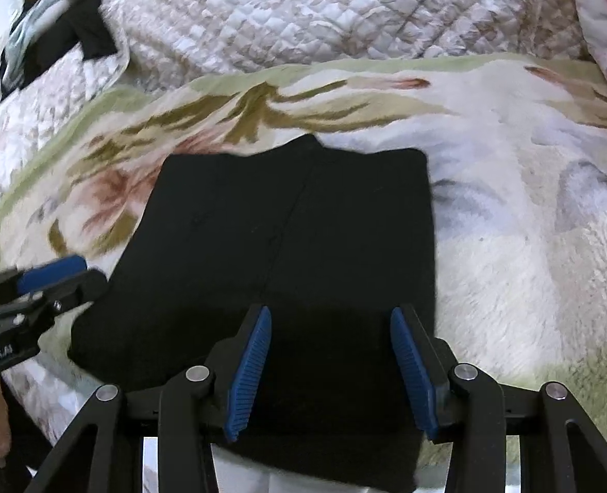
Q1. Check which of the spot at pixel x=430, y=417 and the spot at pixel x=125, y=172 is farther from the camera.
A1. The spot at pixel x=125, y=172

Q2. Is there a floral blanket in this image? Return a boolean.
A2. True

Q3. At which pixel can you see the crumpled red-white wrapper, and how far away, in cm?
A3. Not found

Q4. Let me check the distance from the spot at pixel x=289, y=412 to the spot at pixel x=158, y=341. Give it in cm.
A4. About 7.7 cm

